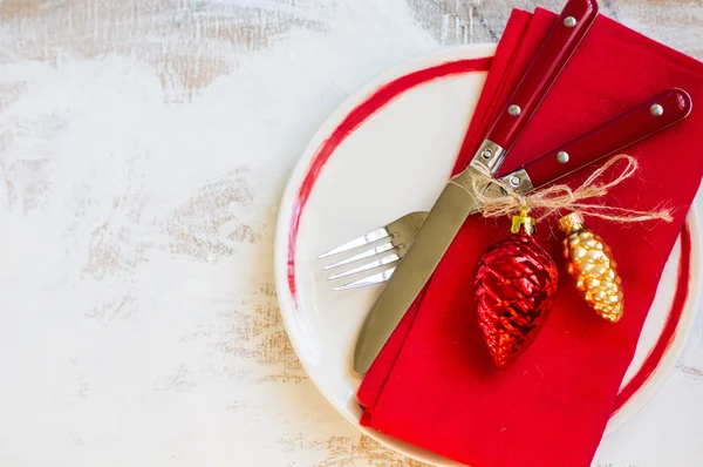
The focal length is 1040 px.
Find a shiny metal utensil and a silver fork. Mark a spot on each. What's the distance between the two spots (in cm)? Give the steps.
Shiny metal utensil: at (401, 234), depth ≈ 54.7 cm
Silver fork: at (373, 254), depth ≈ 54.8 cm
Offset in the image plane ≈ 1.8 cm
Depth offset = 54.8 - 54.7 = 0.1 cm
Distance = sqrt(offset in the image plane^2 + depth offset^2) = sqrt(1.8^2 + 0.1^2) = 1.8 cm
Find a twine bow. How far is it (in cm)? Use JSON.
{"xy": [566, 196], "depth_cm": 52.3}
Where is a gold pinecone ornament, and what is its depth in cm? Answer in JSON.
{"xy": [592, 268], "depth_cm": 51.3}
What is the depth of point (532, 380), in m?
0.533
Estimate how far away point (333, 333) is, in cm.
54.8
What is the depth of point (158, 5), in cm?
59.8
